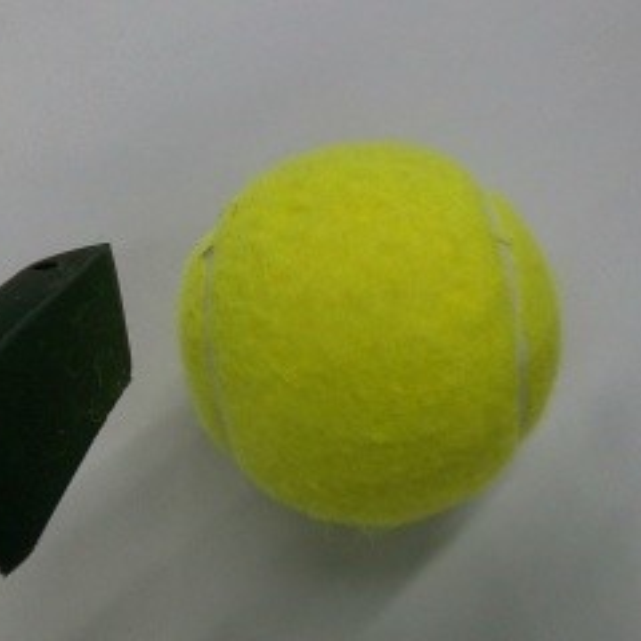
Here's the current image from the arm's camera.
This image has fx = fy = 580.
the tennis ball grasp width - 5.2 centimeters
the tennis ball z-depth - 7.0 centimeters
